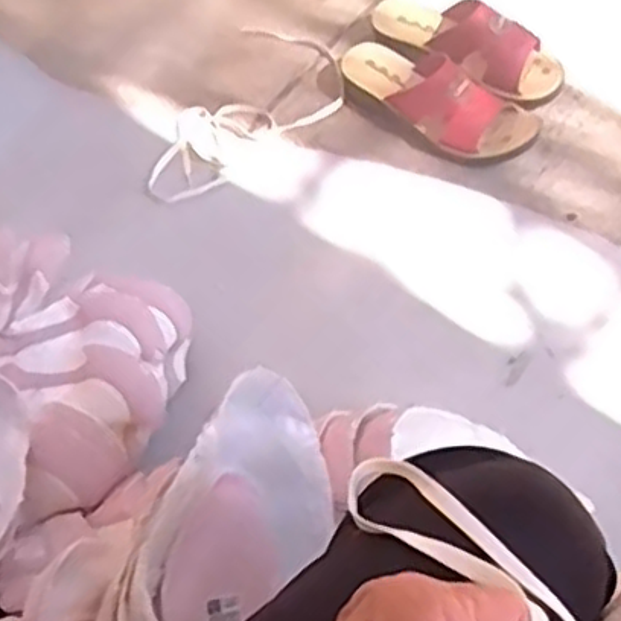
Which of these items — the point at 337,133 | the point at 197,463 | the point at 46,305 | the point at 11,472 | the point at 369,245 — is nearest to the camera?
the point at 197,463

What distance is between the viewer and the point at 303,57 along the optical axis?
3.437 ft

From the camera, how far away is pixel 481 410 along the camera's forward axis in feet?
2.73

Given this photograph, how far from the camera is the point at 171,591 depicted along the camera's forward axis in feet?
1.90

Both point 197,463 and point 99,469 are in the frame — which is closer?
point 197,463

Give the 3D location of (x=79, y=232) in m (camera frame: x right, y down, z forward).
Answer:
(-0.240, -0.081, 0.968)

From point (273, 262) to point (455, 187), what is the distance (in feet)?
0.67

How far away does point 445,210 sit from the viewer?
912 millimetres

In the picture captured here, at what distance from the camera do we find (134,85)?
1.06m

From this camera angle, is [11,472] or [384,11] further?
[384,11]

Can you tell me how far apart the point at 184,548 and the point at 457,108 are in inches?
21.60

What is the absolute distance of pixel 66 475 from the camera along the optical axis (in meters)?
0.69

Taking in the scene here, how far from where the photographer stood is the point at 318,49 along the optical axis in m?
1.06

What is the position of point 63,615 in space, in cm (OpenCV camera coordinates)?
(-16.0, 19.8, 58.4)

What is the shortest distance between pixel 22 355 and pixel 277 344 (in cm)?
23.5

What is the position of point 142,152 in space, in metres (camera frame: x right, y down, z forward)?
(-0.179, -0.168, 0.996)

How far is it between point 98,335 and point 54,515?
152mm

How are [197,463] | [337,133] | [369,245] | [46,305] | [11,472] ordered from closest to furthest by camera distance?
[197,463] → [11,472] → [46,305] → [369,245] → [337,133]

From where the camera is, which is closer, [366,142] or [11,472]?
[11,472]

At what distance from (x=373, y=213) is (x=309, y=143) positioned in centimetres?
13.2

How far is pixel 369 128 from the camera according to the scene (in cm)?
99.1

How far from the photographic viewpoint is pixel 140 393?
2.476 ft

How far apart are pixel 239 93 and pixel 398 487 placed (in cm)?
72.5
